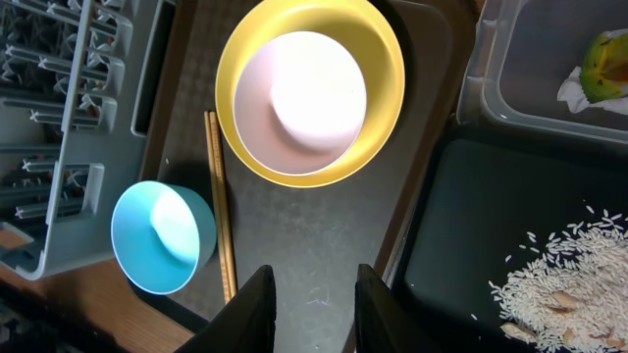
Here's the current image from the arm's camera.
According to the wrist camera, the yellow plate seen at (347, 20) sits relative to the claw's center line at 80 millimeters up.
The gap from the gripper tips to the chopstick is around 287 millimeters.
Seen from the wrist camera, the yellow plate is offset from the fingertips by 32 millimeters right.
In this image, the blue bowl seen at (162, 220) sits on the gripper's left.
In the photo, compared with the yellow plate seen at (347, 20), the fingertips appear lower.
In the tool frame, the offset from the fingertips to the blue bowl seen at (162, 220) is 178 millimeters left, 134 millimeters down and 247 millimeters forward.
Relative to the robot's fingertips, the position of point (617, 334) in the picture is lower.
